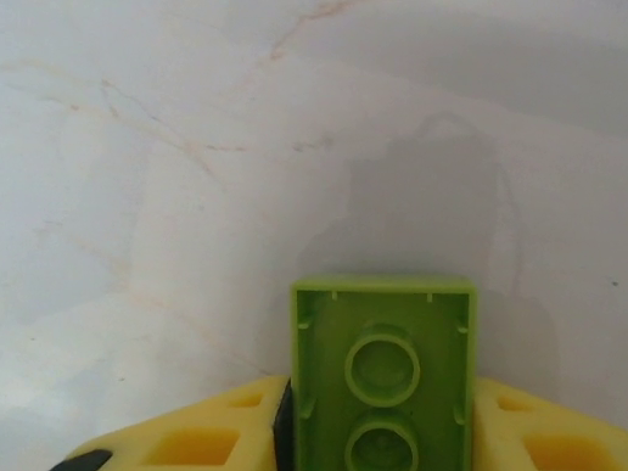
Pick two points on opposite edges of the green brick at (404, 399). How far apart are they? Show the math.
True size ≈ 3.0 cm
Edge pixels: (295, 399), (471, 399)
Apparent size = 471 - 295 = 176 px
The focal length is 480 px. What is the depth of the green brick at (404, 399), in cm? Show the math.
Distance = focal length · true size / apparent size = 480 · 3.0 / 176 = 8.2 cm
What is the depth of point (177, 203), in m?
0.097
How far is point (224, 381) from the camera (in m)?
0.099
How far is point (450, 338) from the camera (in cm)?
8.1
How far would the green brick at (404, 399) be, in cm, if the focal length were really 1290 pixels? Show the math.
Distance = focal length · true size / apparent size = 1290 · 3.0 / 176 = 22.0 cm
